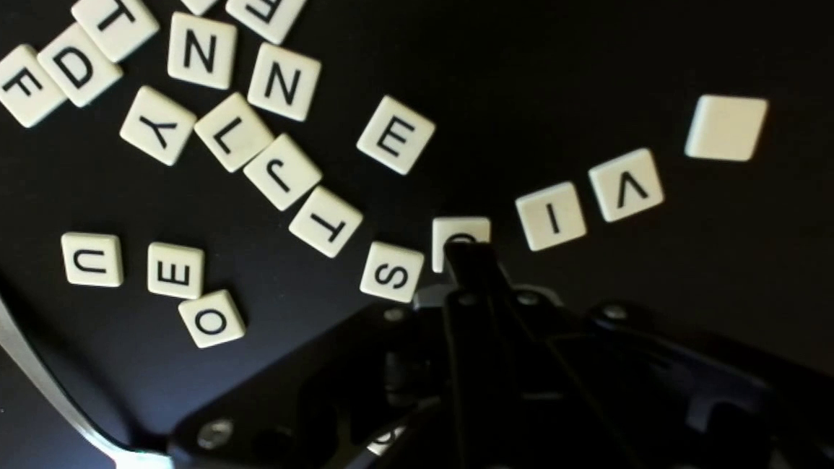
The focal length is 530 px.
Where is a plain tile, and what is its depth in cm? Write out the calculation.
Pixel: (726, 128)
Edges: (690, 125), (761, 131)
Apparent size = sqrt((761 - 690)**2 + (131 - 125)**2) = 71 px
True size ~ 2.1 cm
Depth = focal length * true size / apparent size = 530 * 2.1 / 71 = 15.7 cm
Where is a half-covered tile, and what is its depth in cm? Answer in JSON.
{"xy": [460, 227], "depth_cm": 17.7}
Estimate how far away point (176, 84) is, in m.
0.166
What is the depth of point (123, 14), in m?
0.157
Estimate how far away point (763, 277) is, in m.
0.181
